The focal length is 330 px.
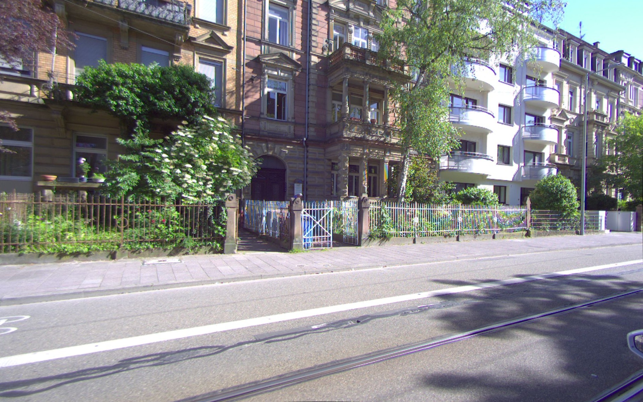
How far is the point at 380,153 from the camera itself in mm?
16793

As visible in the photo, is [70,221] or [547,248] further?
[547,248]

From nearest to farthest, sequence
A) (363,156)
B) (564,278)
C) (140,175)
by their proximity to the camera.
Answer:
(564,278) → (140,175) → (363,156)

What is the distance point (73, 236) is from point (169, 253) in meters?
2.06

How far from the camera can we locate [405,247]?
34.5 ft

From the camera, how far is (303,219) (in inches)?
404

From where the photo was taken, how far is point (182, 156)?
33.8 ft

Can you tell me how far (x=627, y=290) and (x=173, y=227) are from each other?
9.98 m

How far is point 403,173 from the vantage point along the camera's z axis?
617 inches

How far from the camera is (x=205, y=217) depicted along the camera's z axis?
29.3 feet

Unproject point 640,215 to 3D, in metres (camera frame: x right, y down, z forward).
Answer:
(23.64, 0.87, 24.63)

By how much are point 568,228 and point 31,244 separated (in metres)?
22.9

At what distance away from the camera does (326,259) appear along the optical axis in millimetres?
8216

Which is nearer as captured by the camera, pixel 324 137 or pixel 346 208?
pixel 346 208

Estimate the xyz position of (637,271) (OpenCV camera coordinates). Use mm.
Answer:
(7428, 1555, 7815)

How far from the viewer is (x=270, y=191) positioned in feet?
53.3

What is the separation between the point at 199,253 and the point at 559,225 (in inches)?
746

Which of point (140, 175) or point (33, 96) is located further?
point (33, 96)

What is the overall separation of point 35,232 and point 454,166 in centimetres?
2000

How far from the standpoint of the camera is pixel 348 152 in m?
16.1

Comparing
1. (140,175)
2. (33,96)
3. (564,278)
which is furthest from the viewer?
(33,96)

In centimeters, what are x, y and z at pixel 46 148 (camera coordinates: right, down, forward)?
(-990, -189, 1176)

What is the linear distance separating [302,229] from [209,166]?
14.2 feet
